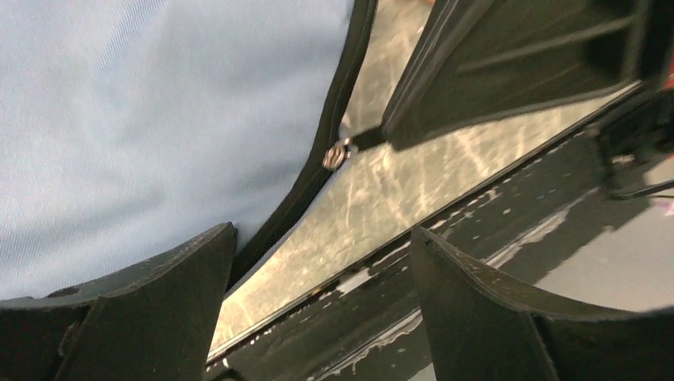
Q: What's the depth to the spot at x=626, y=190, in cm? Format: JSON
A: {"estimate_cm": 36.8}
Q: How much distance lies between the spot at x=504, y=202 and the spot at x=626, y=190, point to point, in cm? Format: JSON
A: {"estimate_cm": 15.8}
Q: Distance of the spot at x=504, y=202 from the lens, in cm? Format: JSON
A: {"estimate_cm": 32.9}
